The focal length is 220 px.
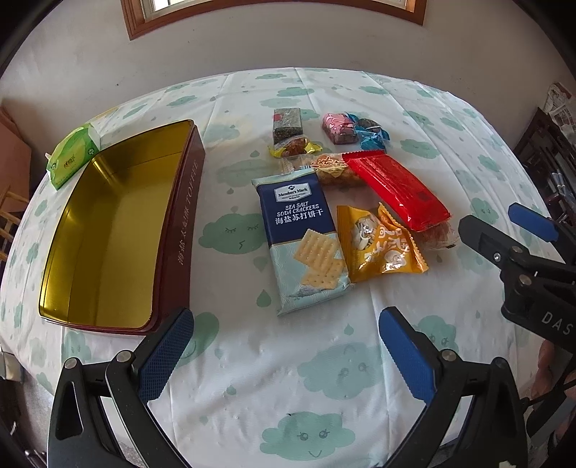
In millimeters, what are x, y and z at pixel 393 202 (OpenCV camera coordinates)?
(90, -36, 169)

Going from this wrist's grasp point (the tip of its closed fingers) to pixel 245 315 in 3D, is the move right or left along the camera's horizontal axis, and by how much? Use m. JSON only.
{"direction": "left", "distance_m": 0.032}

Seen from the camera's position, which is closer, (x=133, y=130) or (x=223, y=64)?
(x=133, y=130)

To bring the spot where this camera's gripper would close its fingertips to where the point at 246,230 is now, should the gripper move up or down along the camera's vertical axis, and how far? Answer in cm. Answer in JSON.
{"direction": "up", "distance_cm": 4.7}

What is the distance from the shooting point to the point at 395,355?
0.084m

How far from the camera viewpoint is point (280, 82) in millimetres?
372

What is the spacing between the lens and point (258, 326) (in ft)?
0.525

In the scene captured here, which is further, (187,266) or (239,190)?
(239,190)

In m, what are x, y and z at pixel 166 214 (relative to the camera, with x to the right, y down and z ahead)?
(-0.090, -0.023, 0.149)

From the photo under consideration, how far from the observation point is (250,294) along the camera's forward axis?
172mm

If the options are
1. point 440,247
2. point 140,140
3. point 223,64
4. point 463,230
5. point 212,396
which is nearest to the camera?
point 463,230

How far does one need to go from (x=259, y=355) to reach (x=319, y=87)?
0.451 m

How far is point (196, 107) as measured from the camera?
13.06 inches

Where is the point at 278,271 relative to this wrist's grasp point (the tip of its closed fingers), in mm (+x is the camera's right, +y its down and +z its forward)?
(-5, -15, 32)

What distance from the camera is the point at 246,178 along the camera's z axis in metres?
0.232

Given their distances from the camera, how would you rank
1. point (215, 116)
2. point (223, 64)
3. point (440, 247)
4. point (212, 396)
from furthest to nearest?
1. point (223, 64)
2. point (215, 116)
3. point (440, 247)
4. point (212, 396)

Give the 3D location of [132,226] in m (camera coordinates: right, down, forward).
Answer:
(-0.178, -0.020, 0.211)

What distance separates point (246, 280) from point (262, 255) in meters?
0.026

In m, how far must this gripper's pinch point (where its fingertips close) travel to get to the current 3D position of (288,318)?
0.039

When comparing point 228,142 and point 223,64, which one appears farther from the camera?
point 223,64

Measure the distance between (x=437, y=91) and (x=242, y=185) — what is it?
658 millimetres

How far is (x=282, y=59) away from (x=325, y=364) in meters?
1.243

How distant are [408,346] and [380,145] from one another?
230 mm

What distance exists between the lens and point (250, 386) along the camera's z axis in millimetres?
138

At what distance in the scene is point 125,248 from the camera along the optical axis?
7.80 inches

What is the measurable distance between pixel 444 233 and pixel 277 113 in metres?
0.242

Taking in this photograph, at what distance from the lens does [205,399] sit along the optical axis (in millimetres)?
131
